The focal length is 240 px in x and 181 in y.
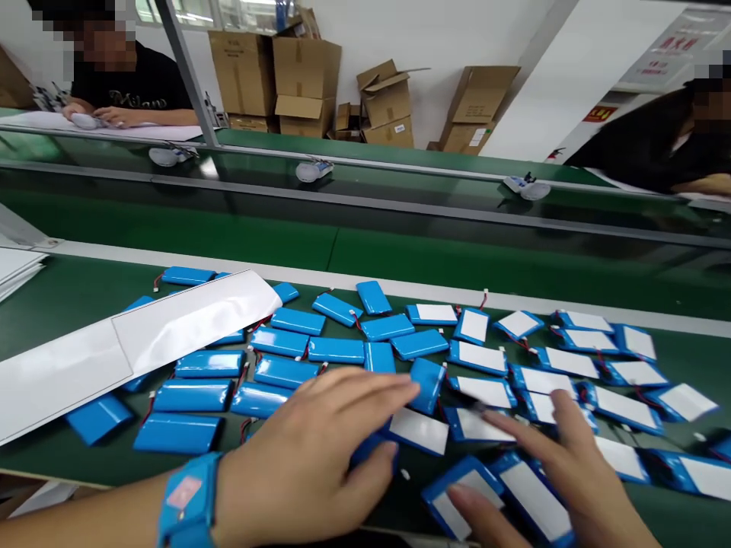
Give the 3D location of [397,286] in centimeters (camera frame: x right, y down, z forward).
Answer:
(4.7, 2.6, 38.1)

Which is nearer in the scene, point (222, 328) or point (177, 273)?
point (222, 328)

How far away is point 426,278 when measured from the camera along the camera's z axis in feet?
2.029

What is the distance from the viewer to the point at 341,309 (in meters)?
0.328

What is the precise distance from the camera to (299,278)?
0.355 m

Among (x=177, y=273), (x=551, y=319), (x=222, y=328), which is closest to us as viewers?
(x=222, y=328)

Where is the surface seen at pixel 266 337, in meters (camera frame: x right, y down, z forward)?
(-0.125, 0.106, 0.281)

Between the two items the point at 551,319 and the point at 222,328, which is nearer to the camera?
the point at 222,328

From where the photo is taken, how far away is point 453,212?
653mm

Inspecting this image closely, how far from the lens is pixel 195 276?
1.052ft

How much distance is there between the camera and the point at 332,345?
29.2 centimetres

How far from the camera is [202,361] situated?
0.798 feet

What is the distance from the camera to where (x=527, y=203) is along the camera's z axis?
2.702 feet

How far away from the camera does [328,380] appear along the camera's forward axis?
203 mm

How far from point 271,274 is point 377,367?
22.2cm

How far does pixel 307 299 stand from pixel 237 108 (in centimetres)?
236.6

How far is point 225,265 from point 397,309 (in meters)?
0.281

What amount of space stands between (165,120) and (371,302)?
4.092 feet

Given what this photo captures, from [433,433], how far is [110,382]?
0.322m

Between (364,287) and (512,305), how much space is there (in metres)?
0.232

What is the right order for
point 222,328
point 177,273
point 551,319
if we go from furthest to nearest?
point 551,319 > point 177,273 > point 222,328

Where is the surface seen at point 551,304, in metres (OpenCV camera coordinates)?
(0.288, 0.063, 0.428)

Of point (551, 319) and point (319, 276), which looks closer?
point (319, 276)
